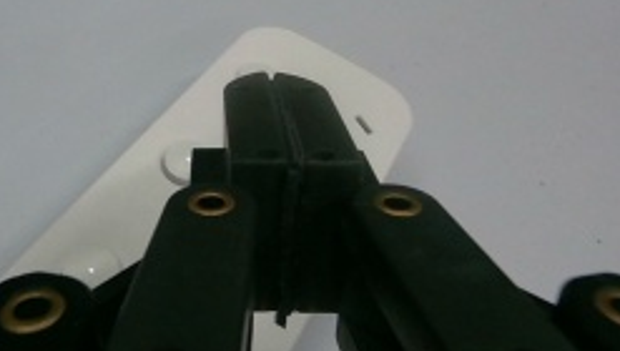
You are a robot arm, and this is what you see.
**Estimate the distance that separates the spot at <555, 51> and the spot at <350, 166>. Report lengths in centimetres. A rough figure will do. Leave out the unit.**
25

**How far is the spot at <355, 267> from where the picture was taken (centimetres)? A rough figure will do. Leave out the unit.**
8

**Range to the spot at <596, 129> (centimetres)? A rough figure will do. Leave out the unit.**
27

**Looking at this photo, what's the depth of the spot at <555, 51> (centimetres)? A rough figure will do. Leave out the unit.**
29

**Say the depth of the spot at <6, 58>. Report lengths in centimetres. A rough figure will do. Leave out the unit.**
20

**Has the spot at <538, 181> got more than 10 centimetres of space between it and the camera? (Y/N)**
Y

